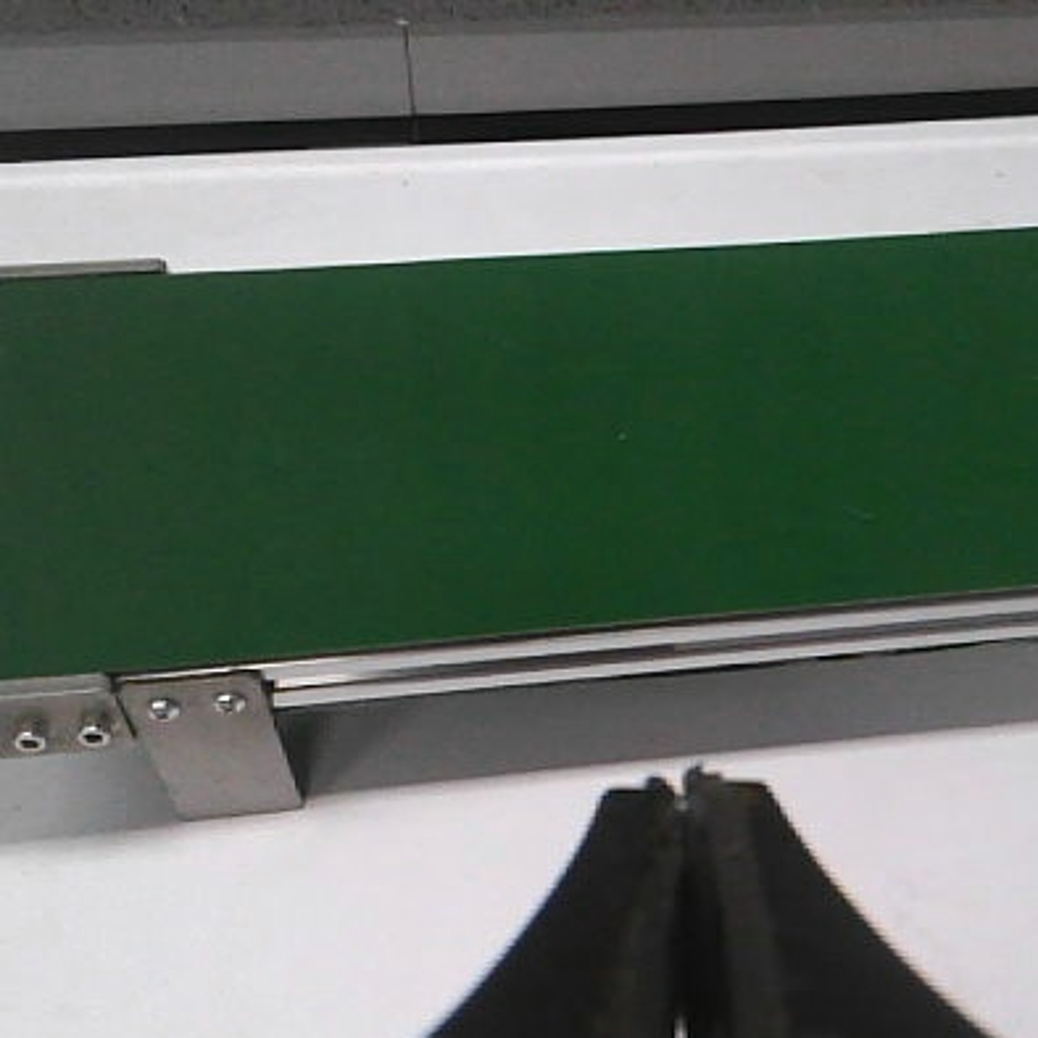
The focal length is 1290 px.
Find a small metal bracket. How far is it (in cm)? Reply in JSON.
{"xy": [204, 725], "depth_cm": 33.2}
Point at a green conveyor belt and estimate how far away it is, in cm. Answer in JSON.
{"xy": [233, 467], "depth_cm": 36.0}
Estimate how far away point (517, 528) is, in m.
0.352
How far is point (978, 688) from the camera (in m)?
0.415
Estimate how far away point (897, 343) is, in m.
0.405
